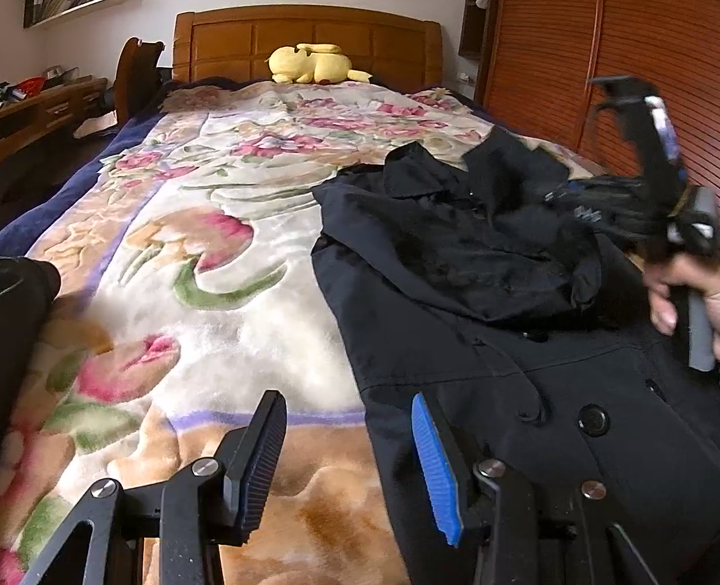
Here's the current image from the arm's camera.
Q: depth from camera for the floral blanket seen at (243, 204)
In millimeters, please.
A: Close to 426 millimetres.
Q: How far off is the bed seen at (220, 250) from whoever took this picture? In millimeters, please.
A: Roughly 335 millimetres.
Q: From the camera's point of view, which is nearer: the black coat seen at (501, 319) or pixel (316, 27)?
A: The black coat seen at (501, 319) sits closer.
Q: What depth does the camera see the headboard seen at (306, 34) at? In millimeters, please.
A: About 1355 millimetres.
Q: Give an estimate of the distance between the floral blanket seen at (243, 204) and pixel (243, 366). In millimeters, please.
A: It comes to 269 millimetres.
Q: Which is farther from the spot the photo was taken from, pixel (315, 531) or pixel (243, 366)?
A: Pixel (243, 366).
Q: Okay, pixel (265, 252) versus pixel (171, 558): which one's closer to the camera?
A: It's pixel (171, 558).
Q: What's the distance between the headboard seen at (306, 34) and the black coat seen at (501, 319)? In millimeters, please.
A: It comes to 1699 millimetres.
